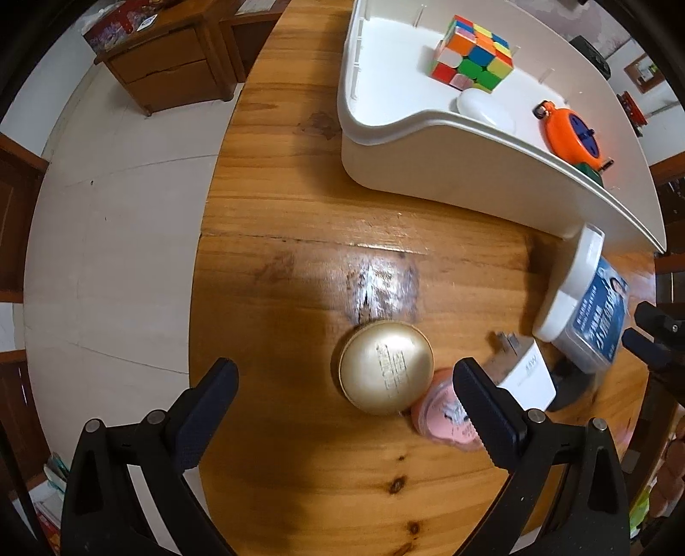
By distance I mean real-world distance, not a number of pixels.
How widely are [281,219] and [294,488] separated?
0.567ft

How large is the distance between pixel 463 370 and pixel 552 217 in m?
0.118

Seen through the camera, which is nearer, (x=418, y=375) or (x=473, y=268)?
(x=418, y=375)

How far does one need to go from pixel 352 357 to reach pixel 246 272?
7.4cm

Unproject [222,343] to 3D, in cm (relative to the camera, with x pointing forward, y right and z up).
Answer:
(13.7, -6.9, -3.3)

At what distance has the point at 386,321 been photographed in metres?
0.143

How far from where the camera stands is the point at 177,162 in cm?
77.2

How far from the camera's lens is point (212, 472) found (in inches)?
5.09

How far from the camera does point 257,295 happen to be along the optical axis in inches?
5.53

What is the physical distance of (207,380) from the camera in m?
0.086

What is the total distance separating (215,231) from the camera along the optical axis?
0.140 metres

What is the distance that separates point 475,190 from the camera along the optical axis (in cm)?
11.9

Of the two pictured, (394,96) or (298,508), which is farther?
(394,96)

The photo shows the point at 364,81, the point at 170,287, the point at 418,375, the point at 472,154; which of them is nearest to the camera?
the point at 472,154

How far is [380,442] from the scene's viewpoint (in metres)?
0.143

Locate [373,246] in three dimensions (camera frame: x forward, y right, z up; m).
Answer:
(0.149, 0.017, 0.022)

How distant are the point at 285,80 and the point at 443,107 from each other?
12.3 cm
